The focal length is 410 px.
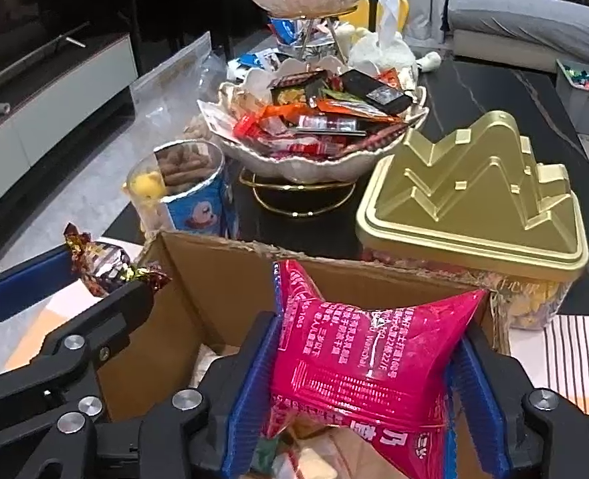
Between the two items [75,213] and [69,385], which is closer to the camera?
[69,385]

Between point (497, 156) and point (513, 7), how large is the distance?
158.3 centimetres

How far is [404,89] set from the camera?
49.3 cm

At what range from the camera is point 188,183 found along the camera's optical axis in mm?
406

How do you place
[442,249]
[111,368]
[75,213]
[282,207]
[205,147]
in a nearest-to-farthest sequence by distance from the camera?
1. [111,368]
2. [442,249]
3. [205,147]
4. [282,207]
5. [75,213]

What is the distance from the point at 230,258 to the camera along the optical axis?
0.916 feet

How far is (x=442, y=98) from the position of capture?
719 millimetres

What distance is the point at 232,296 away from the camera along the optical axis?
311mm

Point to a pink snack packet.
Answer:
[367,350]

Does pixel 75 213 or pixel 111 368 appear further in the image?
pixel 75 213

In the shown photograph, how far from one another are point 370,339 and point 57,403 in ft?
0.301

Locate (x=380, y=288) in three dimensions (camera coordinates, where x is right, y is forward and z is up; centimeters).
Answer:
(5.2, 25.1, -3.1)

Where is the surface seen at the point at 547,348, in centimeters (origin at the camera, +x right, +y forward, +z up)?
(24.0, 33.6, -11.2)

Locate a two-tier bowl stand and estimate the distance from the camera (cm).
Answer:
[320,123], 44.3 cm

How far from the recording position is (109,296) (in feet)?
0.464

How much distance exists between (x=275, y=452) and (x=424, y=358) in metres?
0.239

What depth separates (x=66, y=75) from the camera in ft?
3.997

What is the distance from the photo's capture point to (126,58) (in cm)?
149.3

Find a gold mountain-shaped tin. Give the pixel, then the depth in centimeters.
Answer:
[475,196], 29.9 centimeters

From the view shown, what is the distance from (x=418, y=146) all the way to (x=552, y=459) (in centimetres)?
30.3
